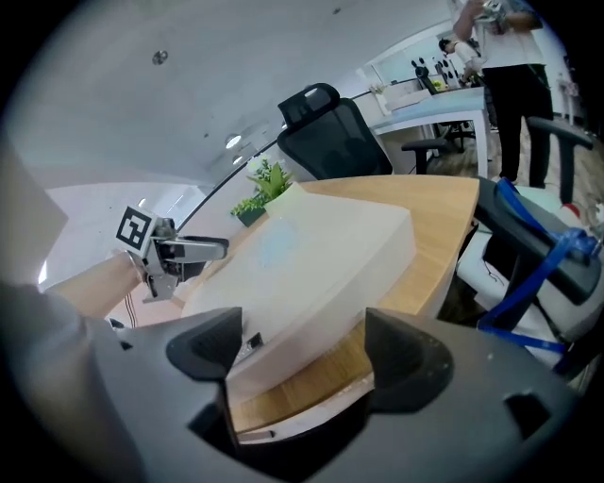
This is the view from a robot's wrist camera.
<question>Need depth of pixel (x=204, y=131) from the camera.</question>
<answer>~2.96 meters</answer>
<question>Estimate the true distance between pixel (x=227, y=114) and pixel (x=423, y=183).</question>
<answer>~5.11 meters</answer>
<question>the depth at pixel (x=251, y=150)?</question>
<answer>~5.05 meters</answer>
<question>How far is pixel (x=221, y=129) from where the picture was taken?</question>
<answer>~3.39 meters</answer>
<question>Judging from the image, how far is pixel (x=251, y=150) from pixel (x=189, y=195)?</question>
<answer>~2.97 meters</answer>
